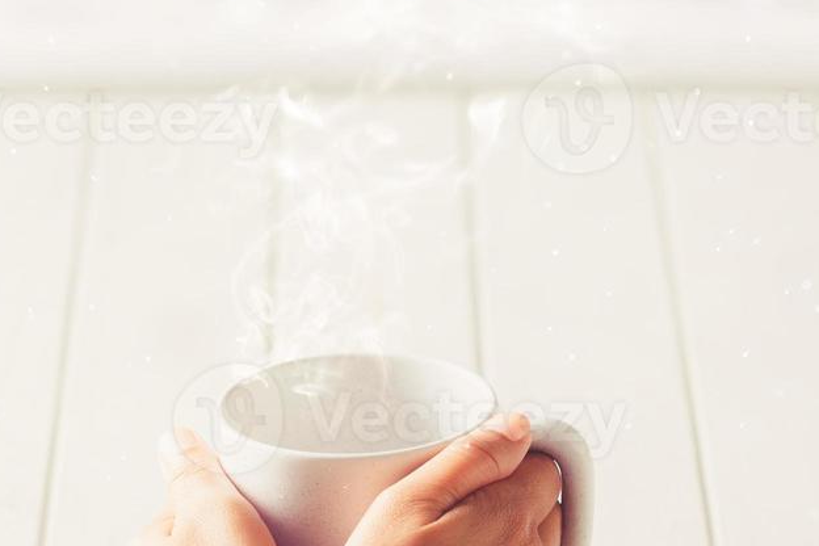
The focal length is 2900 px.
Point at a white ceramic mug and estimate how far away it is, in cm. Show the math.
Pixel: (366, 450)
Endpoints: (215, 436), (589, 474)
Size in pixels = sqrt((589 - 215)**2 + (474 - 436)**2) = 376 px
True size ~ 12.9 cm
Distance = focal length * true size / size in pixels = 2900 * 12.9 / 376 = 99.5 cm
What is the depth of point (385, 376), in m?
1.00
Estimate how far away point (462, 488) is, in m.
0.97
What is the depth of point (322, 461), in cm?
96.9
